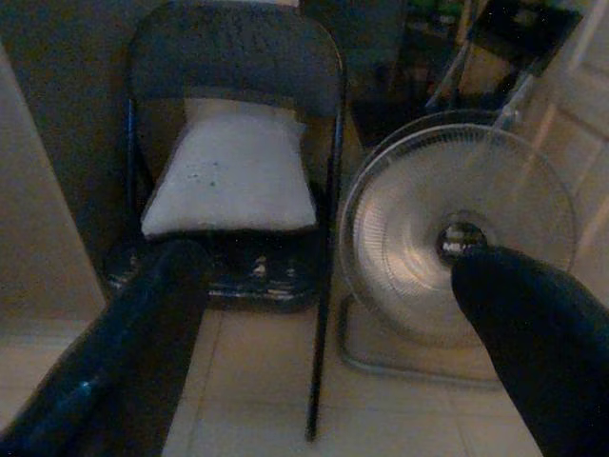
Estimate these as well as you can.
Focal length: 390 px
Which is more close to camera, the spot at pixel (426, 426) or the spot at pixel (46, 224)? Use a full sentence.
Between the spot at pixel (426, 426) and the spot at pixel (46, 224), the lens is nearest to the spot at pixel (46, 224).
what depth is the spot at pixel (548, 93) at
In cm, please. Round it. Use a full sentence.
Seen from the camera, the spot at pixel (548, 93) lies at a depth of 98 centimeters.
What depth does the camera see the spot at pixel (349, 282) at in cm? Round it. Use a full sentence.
The spot at pixel (349, 282) has a depth from the camera of 79 centimeters.
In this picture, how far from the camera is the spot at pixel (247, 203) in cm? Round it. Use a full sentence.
The photo places the spot at pixel (247, 203) at a depth of 63 centimeters.
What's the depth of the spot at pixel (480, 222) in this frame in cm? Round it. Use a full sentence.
Looking through the camera, the spot at pixel (480, 222) is about 69 centimeters away.
